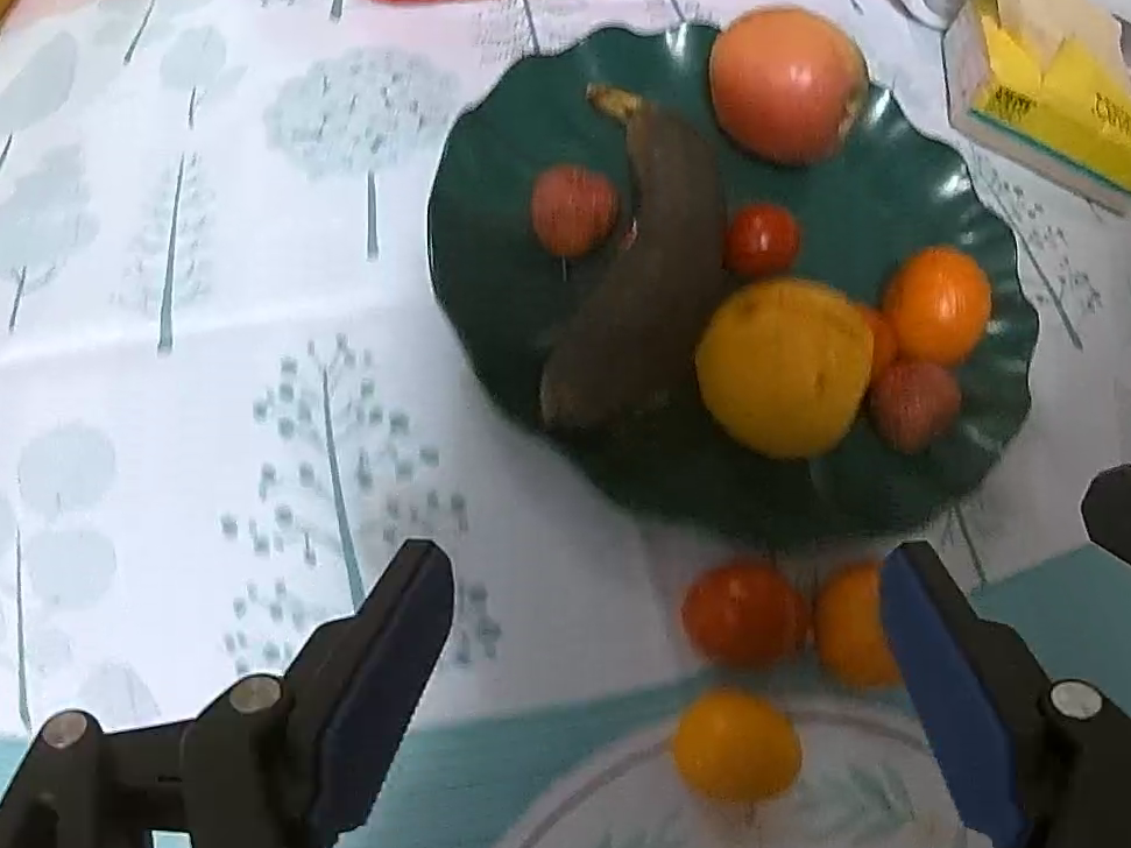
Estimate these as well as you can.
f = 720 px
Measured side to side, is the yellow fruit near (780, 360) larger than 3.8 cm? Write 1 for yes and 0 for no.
1
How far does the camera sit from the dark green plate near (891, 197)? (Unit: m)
About 0.316 m
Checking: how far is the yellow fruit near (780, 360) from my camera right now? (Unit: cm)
About 20.5 cm
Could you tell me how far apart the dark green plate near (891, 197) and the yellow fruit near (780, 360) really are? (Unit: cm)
About 15.4 cm
